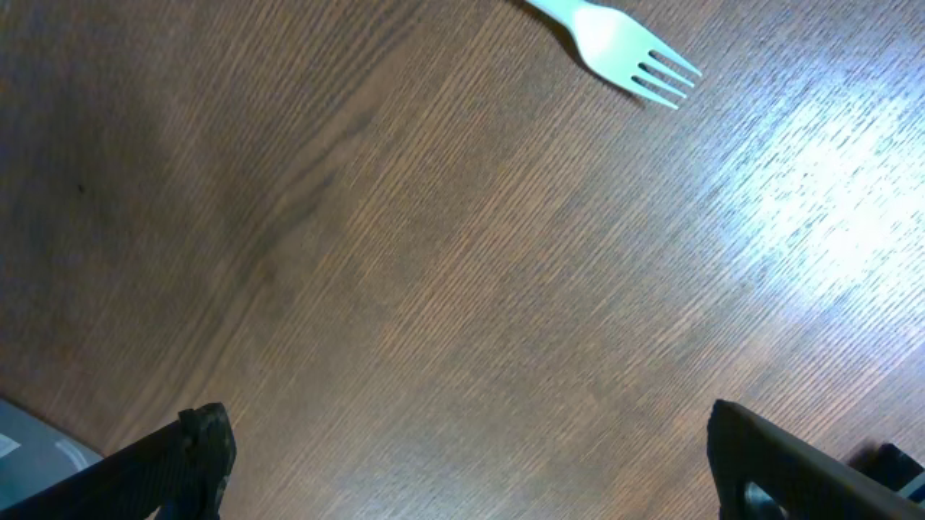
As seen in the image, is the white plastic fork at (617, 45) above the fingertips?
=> yes
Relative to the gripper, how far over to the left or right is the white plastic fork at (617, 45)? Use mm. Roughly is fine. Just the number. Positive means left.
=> -69
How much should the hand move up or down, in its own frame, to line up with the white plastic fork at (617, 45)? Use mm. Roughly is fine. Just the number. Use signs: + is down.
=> -71
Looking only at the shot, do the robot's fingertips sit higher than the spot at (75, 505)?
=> yes
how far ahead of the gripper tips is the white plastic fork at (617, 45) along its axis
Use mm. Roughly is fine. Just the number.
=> 154
